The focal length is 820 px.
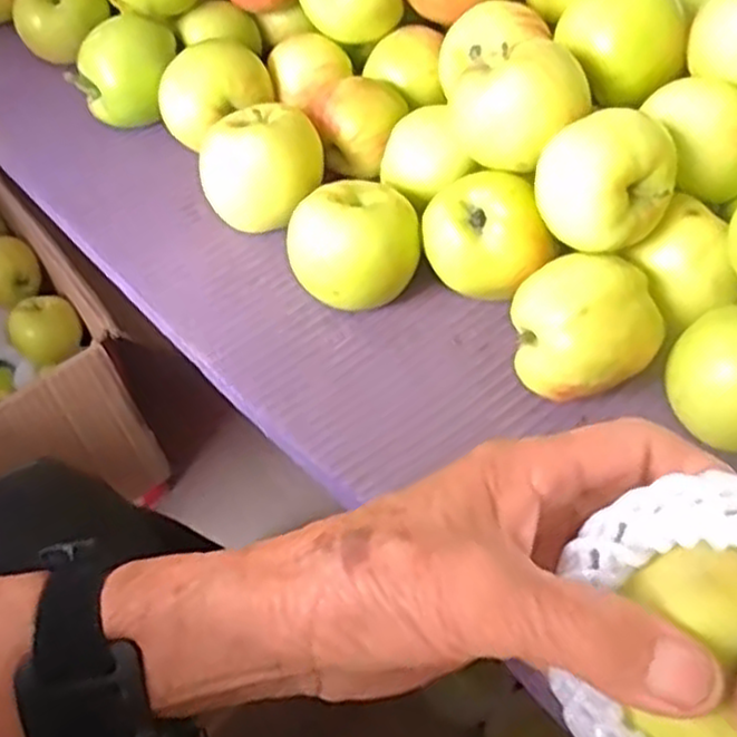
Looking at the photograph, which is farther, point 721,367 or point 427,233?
point 427,233

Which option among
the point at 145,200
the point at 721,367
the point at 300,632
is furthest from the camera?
the point at 145,200

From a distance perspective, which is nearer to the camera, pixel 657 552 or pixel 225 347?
pixel 657 552

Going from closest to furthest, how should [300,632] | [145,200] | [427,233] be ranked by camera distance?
[300,632] < [427,233] < [145,200]

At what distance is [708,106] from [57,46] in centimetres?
41.6

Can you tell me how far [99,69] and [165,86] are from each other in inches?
2.11

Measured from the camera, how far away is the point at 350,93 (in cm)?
45.0

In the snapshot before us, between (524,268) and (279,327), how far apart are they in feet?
0.414

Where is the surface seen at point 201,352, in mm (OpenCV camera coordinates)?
(-85, -8, 411)

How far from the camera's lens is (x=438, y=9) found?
0.470 metres

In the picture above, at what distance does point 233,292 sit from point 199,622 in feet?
0.789

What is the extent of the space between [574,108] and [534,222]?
0.172 feet

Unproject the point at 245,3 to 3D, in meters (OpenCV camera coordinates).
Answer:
(-0.079, -0.234, 0.515)

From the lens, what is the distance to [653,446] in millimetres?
245

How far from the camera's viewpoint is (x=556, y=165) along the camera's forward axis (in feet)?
1.200

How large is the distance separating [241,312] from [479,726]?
1.394 feet

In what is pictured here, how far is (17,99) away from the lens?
0.538 metres

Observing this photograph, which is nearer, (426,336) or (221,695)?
(221,695)

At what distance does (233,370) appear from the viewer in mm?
406

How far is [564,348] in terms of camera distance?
0.362 metres

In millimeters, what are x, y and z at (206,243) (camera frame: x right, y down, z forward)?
(-92, -71, 457)

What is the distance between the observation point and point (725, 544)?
210 mm

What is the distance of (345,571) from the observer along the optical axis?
0.696 ft
